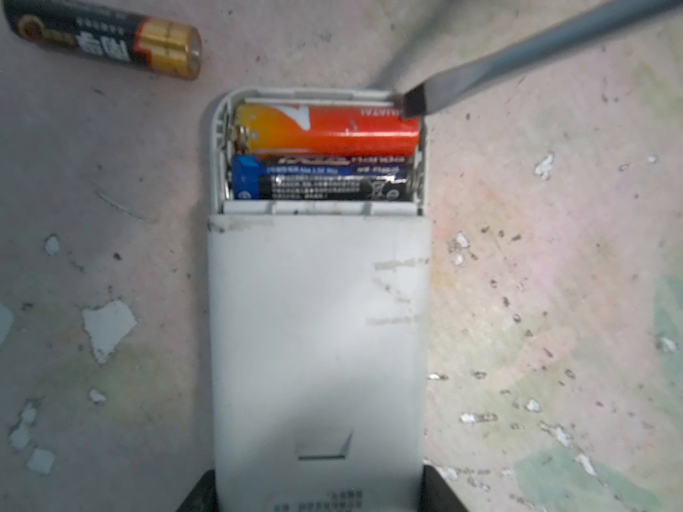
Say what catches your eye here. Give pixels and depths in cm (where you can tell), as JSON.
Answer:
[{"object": "pale grey plastic remote control", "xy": [317, 335]}, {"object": "desk", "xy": [9, 197], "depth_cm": 8.3}]

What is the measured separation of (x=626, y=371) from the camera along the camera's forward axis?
104 millimetres

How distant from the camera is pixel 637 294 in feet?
0.341

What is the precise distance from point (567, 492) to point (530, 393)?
0.032 meters

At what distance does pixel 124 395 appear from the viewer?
8.6 cm

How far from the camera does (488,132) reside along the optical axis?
0.099 metres

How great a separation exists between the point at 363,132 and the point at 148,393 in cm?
8.6

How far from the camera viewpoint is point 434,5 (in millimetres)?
97

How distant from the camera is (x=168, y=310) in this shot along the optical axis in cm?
8.8

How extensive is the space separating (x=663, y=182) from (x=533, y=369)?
0.062 m

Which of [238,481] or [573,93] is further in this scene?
[573,93]

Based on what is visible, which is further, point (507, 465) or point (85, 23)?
point (507, 465)

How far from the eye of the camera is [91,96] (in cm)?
8.6

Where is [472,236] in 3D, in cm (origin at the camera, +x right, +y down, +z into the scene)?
(3.6, -0.4, 9.8)

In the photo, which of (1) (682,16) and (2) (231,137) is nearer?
(2) (231,137)

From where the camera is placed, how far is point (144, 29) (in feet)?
0.263

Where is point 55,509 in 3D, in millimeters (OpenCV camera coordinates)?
(-83, 68, 83)

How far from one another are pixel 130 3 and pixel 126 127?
0.096ft
